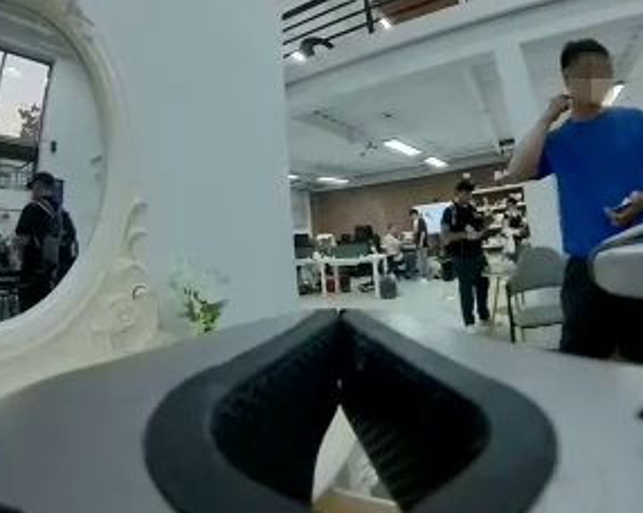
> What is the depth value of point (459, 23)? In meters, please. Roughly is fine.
about 2.18 m
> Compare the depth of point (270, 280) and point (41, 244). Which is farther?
point (270, 280)
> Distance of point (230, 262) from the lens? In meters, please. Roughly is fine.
about 0.92 m
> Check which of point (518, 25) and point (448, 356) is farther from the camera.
point (518, 25)
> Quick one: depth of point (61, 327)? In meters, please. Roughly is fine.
about 0.54 m
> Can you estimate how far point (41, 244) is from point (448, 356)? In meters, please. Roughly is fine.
about 0.70 m
